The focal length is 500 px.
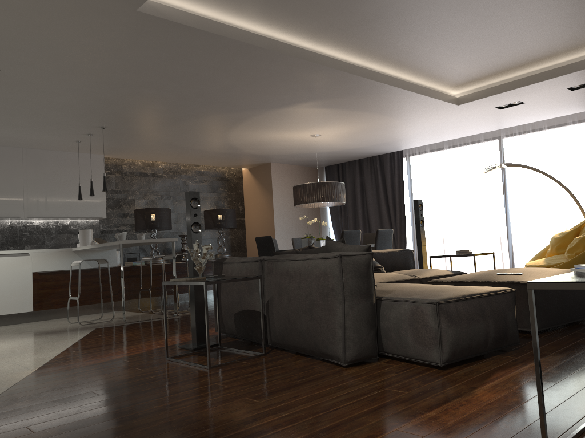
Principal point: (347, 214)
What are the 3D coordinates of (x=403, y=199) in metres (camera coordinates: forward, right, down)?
(9.81, 1.09, -0.29)

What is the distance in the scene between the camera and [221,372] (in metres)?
3.12

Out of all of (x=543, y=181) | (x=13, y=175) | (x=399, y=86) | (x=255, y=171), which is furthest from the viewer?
(x=255, y=171)

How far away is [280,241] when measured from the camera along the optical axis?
9.77m

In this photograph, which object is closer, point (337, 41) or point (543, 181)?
point (337, 41)

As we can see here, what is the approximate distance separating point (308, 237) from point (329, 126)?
5.40ft

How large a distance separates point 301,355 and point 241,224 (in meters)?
7.12

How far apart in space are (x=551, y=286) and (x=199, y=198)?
10.6 feet

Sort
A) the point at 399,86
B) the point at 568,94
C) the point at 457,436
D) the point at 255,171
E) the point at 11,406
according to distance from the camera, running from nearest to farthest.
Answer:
1. the point at 457,436
2. the point at 11,406
3. the point at 399,86
4. the point at 568,94
5. the point at 255,171

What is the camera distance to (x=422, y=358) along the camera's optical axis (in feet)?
9.47

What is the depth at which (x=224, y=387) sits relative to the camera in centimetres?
274

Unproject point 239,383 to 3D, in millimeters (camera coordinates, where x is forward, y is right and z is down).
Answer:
(2804, -604, 948)

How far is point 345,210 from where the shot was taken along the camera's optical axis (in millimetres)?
10633

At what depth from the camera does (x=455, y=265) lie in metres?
9.25

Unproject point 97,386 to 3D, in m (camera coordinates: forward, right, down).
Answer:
(2.97, -1.48, 1.02)

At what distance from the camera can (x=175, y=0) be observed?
384cm

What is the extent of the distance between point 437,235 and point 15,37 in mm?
7272

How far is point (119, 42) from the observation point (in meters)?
4.06

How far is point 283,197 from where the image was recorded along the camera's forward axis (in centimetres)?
994

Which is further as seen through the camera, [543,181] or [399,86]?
[543,181]

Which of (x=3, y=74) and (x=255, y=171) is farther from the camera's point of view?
(x=255, y=171)

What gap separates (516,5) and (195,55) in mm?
2816

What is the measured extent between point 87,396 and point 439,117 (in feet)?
18.8
